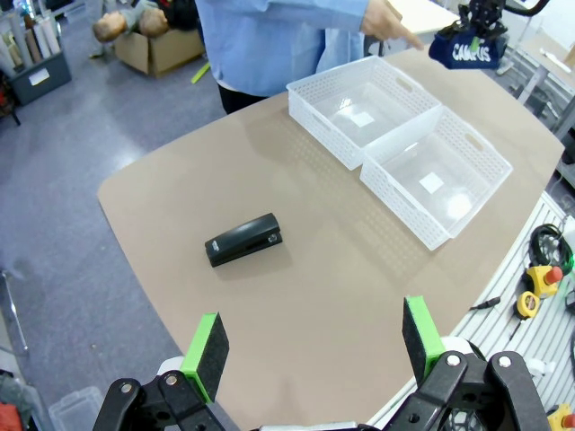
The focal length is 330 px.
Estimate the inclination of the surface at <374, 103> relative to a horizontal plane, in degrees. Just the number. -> 1
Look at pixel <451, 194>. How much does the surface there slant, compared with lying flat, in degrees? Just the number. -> 0
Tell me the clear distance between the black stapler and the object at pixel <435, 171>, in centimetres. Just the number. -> 19.0
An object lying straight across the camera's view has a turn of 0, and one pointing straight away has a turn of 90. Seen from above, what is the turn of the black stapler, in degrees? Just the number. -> 26
